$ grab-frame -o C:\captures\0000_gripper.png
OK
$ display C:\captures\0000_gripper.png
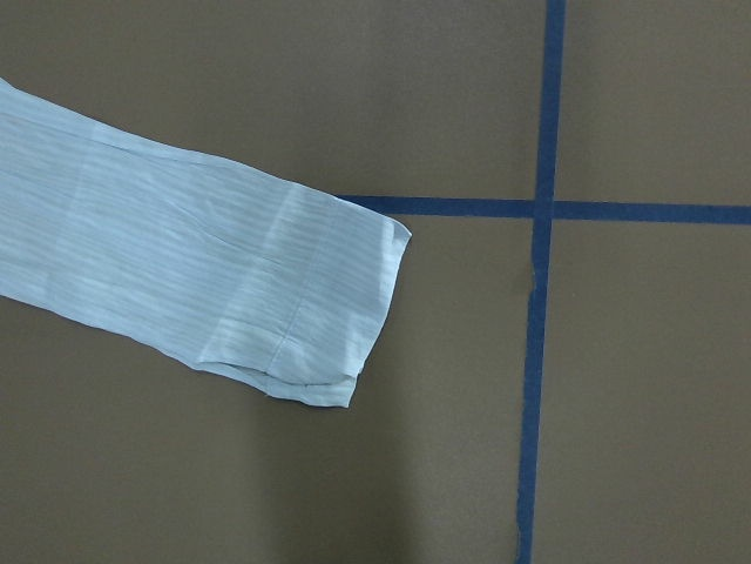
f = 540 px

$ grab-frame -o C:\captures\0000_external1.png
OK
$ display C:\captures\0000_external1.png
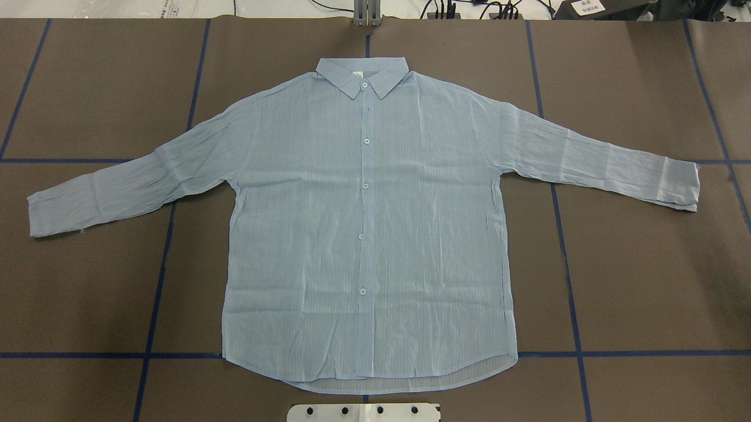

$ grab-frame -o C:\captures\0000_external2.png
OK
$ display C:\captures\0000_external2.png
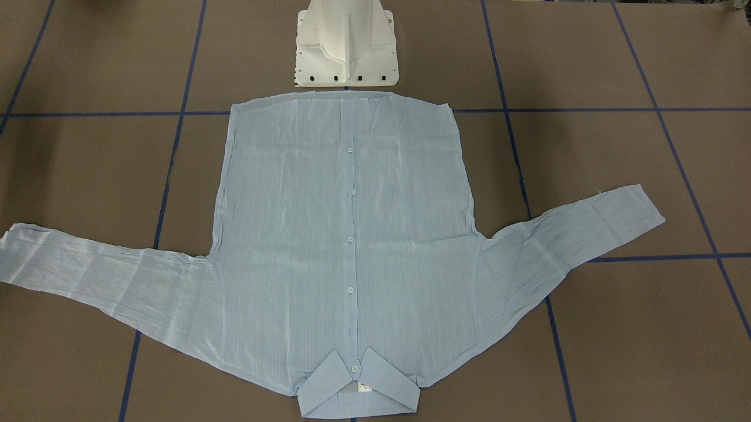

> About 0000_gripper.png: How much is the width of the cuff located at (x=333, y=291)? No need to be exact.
Around 2 in
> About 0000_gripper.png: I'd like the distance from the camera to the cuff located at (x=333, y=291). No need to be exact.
Around 13 in
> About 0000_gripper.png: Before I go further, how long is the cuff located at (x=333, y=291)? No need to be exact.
Around 5 in
